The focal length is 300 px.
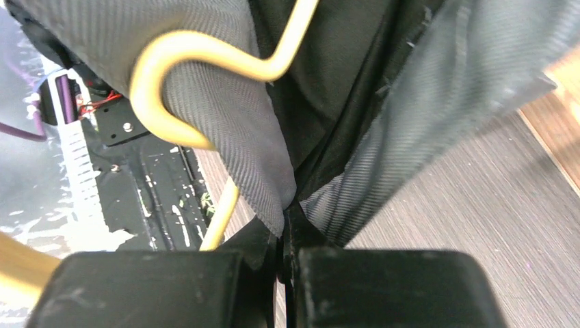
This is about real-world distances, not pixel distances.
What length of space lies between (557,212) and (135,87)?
44.9 cm

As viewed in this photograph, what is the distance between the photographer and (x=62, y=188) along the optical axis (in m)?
0.340

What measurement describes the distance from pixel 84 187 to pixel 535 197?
1.746 ft

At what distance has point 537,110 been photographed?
36.5cm

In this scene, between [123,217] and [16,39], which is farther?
[16,39]

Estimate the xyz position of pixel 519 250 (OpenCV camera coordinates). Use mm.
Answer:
(260, 92, 325)

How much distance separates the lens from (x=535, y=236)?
332 mm

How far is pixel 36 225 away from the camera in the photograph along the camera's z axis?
32.4 cm

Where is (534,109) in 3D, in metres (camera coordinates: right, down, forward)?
(0.313, -0.073, 0.369)

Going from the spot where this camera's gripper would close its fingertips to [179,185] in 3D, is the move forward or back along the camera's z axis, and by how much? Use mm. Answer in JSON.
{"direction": "forward", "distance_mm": 197}

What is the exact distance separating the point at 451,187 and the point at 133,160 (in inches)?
15.06

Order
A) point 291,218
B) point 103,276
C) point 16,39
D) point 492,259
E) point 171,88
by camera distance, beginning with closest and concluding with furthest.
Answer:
point 103,276, point 171,88, point 291,218, point 492,259, point 16,39

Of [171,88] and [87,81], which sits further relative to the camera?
[87,81]

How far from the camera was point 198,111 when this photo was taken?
0.292 ft

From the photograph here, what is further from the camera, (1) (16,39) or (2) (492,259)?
(1) (16,39)

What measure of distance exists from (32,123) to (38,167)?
0.064 m

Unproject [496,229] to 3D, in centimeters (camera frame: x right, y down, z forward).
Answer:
(24.0, 7.0, 33.4)

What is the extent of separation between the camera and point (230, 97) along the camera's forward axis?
10.1cm

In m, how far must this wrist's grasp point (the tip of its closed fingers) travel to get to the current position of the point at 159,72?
0.087

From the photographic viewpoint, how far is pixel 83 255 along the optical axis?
0.034 meters

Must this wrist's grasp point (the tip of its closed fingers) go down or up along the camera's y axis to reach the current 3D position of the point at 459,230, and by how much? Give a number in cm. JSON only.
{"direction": "down", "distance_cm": 5.3}

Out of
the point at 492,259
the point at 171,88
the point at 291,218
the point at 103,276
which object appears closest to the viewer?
the point at 103,276

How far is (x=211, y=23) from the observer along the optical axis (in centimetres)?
9.3

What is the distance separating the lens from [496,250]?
0.325 meters

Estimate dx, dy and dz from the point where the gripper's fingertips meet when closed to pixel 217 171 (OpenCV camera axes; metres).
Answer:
(-0.080, -0.014, 0.206)

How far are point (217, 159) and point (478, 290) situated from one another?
1.136ft

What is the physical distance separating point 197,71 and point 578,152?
439 millimetres
